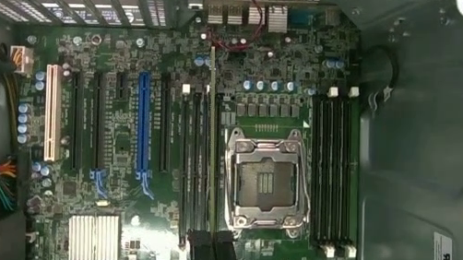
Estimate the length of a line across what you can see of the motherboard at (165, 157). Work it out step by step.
Actual size ≈ 30.7 cm
Edges: (30, 166), (358, 145)
Size in pixels = √((358 - 30)² + (166 - 145)²) = 329 px
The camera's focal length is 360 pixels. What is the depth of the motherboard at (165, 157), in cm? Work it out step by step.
Distance from the camera = focal length · actual size / size in pixels = 360 · 30.7 / 329 = 33.6 cm
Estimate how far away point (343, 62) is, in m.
0.348
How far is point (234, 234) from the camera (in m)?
0.338
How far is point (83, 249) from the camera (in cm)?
32.5
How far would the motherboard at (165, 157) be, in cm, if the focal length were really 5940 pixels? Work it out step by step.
Distance from the camera = focal length · actual size / size in pixels = 5940 · 30.7 / 329 = 554.3 cm
